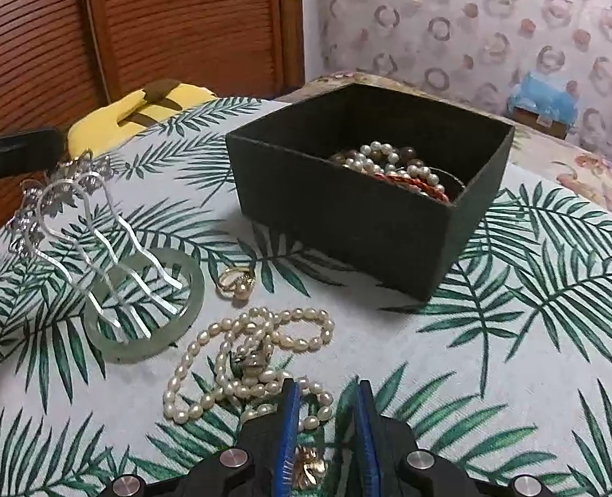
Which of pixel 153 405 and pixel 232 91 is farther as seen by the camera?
pixel 232 91

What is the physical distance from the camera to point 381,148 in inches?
9.17

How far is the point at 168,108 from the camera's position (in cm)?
65.8

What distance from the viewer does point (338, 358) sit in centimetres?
14.2

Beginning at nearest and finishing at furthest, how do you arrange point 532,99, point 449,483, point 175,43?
point 449,483
point 175,43
point 532,99

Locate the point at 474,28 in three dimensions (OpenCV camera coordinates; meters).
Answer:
(0.874, -1.256, 1.489)

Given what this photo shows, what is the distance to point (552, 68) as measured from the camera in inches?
53.52

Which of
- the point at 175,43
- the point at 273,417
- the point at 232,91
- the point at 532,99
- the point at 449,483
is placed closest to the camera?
the point at 449,483

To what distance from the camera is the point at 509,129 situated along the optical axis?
189 millimetres

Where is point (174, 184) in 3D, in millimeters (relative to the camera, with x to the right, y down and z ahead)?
(-106, -55, 268)

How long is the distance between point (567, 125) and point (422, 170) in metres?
1.821

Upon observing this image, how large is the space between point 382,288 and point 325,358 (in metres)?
0.048

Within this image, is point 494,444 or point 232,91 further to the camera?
point 232,91

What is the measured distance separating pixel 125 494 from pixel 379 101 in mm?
266

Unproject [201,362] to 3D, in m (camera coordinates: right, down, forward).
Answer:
(-0.047, 0.049, 0.144)

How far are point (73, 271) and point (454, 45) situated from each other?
2.085m

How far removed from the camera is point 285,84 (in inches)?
53.13

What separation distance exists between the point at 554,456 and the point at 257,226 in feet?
0.647

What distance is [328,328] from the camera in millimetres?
151

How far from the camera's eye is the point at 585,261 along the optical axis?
17.3 cm

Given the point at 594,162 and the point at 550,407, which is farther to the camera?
the point at 594,162

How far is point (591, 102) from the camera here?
1304 mm

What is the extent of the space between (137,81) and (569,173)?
1275mm
